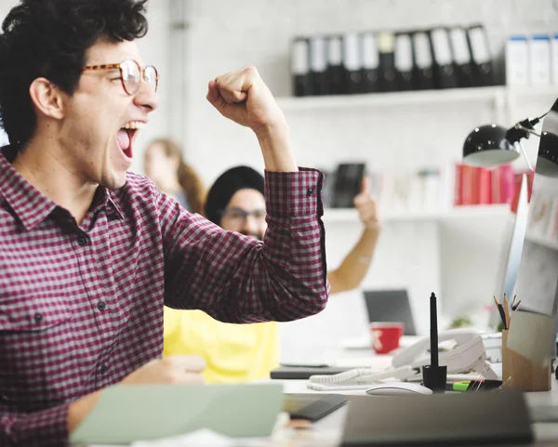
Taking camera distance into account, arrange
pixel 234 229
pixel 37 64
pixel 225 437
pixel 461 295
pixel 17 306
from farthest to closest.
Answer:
1. pixel 461 295
2. pixel 234 229
3. pixel 37 64
4. pixel 17 306
5. pixel 225 437

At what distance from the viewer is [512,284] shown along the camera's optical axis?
4.72 feet

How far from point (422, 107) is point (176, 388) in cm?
350

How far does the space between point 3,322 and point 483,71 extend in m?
3.24

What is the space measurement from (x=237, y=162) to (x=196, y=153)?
0.26 metres

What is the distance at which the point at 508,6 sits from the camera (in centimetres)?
396

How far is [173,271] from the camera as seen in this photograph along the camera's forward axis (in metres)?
1.34

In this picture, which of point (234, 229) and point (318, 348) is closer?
point (234, 229)

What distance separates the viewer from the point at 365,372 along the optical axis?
132cm

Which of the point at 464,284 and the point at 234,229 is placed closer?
the point at 234,229

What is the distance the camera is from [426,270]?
3871 mm

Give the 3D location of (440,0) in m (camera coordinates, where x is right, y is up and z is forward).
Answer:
(0.91, 1.26, 4.01)

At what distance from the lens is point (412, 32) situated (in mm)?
3820

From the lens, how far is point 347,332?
13.0 ft

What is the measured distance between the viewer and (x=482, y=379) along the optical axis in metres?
1.21

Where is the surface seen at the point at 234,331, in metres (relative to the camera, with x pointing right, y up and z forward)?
(-0.12, -0.29, 1.92)

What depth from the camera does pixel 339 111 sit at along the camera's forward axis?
4062 millimetres

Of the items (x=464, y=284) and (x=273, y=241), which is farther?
(x=464, y=284)

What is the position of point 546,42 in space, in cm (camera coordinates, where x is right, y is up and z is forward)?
(138, 94, 367)

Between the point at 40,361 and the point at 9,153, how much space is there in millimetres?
414

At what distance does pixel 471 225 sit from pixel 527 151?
0.49 meters

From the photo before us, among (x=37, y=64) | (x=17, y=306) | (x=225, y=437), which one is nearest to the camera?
(x=225, y=437)

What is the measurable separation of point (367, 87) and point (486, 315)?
1.36 m
